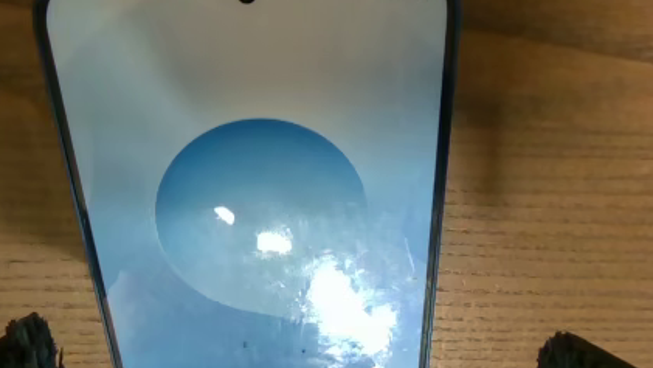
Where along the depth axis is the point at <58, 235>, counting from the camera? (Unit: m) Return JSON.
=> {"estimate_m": 0.111}
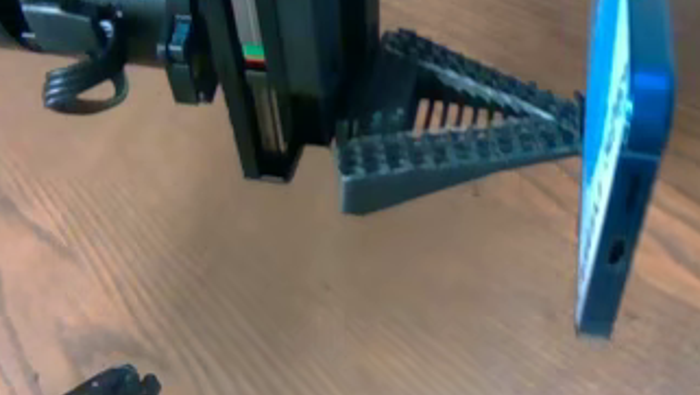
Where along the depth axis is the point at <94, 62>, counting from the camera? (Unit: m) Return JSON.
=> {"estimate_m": 0.181}
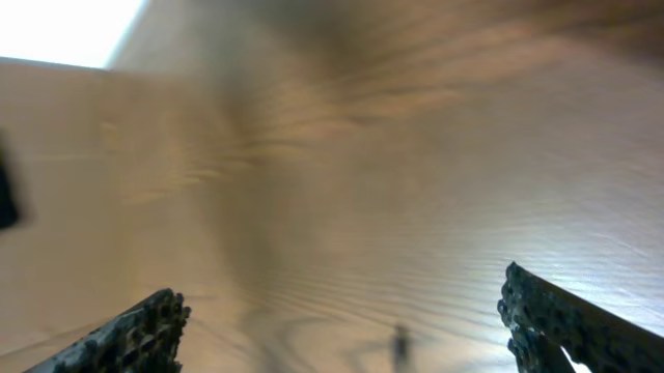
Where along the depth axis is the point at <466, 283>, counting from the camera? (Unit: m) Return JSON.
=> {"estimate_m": 0.242}
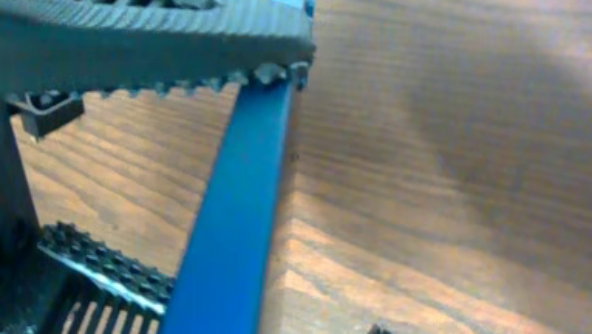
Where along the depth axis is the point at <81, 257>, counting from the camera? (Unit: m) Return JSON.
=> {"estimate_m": 0.137}
